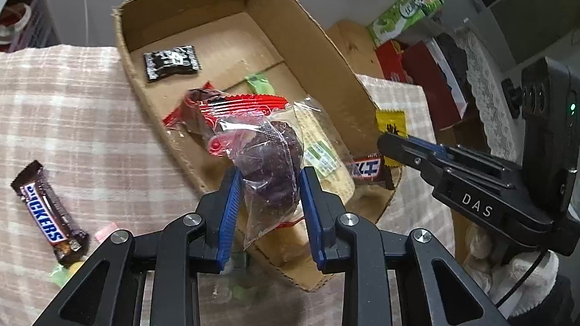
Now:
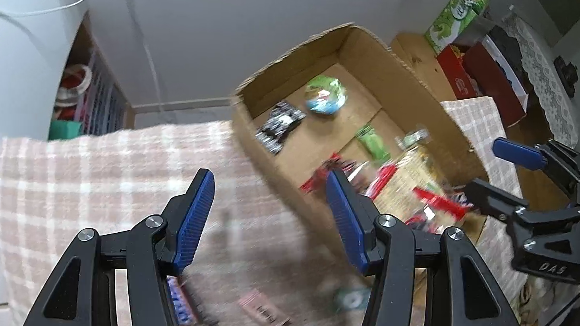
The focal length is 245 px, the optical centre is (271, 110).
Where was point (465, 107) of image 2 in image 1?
[388, 87]
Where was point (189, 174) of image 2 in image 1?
[72, 91]
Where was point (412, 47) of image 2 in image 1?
[351, 35]
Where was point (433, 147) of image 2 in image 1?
[333, 108]
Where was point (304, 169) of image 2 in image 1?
[177, 99]
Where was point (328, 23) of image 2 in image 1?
out of view
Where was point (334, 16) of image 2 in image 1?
out of view
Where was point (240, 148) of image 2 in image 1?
[123, 73]
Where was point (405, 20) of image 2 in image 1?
[349, 7]
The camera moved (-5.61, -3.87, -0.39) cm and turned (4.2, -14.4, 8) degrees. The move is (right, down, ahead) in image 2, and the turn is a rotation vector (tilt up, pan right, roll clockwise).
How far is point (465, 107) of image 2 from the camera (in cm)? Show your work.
In image 1: (388, 87)
Lens distortion: too large to triangulate
Estimated depth ≈ 31.0 cm
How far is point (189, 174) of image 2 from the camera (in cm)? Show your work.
In image 1: (72, 91)
Lens distortion: too large to triangulate
Estimated depth ≈ 20.3 cm
